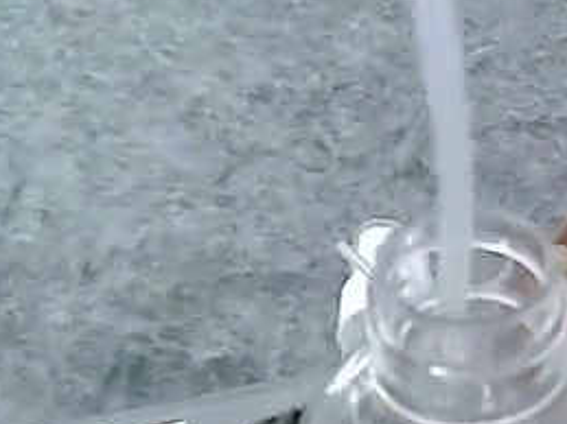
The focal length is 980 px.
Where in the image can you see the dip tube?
(425,5)

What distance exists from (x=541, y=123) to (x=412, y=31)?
6.4cm

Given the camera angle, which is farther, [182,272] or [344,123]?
[344,123]

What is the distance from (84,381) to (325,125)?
11.9 cm

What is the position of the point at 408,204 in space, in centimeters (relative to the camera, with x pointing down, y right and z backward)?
(-0.3, 4.0, -31.7)

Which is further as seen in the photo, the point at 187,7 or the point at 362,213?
the point at 187,7

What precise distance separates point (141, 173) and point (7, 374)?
7.8cm

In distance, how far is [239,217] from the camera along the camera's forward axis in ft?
1.022

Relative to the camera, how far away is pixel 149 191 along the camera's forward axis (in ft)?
1.043

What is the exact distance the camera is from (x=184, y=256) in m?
0.300

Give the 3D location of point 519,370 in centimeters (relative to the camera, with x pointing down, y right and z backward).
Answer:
(1.7, 2.4, -10.0)

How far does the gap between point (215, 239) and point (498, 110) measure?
4.50 inches

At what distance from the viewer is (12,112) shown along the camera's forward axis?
339 mm

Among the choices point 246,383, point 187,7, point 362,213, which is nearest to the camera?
point 246,383

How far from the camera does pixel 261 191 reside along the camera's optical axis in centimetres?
31.9

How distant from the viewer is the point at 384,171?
1.070 ft

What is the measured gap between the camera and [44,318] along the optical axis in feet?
0.939

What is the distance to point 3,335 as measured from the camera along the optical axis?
0.282 m
